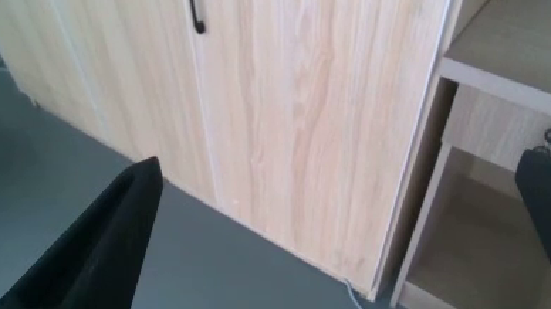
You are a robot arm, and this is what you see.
Input: Work out how far the spot at pixel (x=361, y=204) is from the camera's viewpoint.
Output: 34.1 inches
Input: If I'm looking through this camera, how far away is the spot at pixel (x=456, y=13)?
Output: 22.8 inches
Input: How much distance separates the camera from the cabinet doors at (x=308, y=82)?
Output: 30.1 inches
